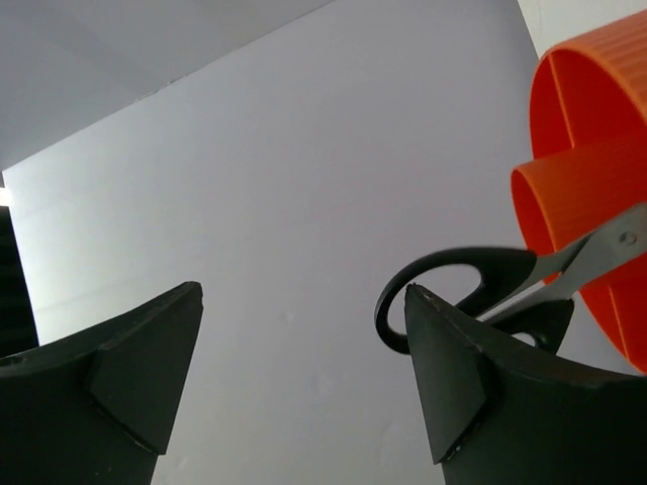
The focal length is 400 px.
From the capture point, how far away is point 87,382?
78 mm

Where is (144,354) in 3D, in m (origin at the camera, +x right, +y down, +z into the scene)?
(-0.045, 0.028, 0.103)

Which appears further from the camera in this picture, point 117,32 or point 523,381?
point 117,32

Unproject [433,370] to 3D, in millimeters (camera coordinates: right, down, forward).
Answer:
(34, 35, 113)

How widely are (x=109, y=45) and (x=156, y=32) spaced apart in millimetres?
68

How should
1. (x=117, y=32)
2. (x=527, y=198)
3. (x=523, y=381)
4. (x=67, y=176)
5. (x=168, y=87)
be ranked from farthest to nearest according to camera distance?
(x=67, y=176) > (x=168, y=87) > (x=117, y=32) > (x=527, y=198) > (x=523, y=381)

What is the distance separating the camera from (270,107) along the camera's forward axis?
0.612 meters

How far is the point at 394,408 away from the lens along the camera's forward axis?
0.540 m

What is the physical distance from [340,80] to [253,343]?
413 millimetres

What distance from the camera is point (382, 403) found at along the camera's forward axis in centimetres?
54.5

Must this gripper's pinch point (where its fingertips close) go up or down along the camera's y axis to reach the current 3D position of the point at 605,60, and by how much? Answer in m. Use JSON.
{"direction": "up", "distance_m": 0.077}

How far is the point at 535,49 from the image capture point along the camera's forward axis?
1.619 ft

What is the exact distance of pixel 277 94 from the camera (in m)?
0.608

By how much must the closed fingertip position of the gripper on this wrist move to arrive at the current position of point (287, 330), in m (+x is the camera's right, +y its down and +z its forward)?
(-0.037, 0.109, 0.442)

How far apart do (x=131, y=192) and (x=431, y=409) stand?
0.690m

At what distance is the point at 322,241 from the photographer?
0.579 metres

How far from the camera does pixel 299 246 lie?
0.590m

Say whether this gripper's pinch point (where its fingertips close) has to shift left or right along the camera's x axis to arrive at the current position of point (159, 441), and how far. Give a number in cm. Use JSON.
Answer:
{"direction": "left", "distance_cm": 3.9}

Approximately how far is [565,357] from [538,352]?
0.479 m

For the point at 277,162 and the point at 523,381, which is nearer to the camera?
the point at 523,381

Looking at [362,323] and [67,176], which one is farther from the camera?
[67,176]

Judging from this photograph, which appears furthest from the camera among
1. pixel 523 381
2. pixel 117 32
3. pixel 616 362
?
pixel 117 32

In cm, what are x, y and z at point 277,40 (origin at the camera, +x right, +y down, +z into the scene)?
(-5.9, -31.9, 61.1)

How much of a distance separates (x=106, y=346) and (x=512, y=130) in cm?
53.5

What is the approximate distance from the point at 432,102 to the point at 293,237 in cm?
27.0

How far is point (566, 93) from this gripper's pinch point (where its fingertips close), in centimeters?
14.5

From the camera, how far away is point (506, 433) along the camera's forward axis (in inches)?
2.70
